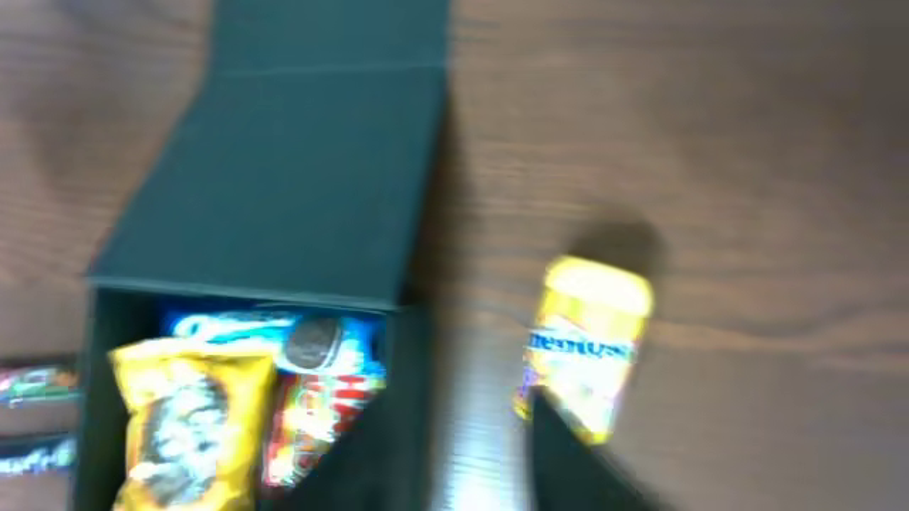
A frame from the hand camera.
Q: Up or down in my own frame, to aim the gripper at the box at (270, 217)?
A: Down
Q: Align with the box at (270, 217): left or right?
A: Left
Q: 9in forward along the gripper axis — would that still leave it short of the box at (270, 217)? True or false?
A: False
